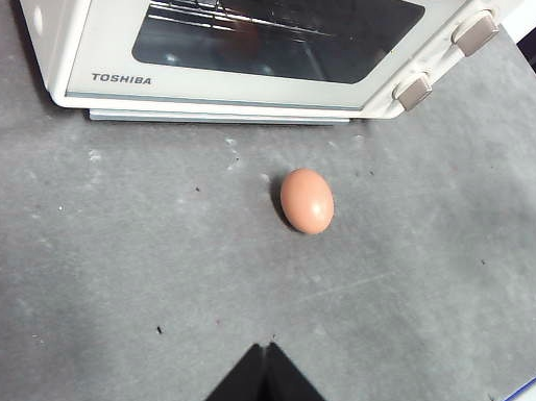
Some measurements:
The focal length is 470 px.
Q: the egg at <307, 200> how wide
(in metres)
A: 0.046 metres
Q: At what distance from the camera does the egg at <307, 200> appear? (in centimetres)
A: 39.5 centimetres
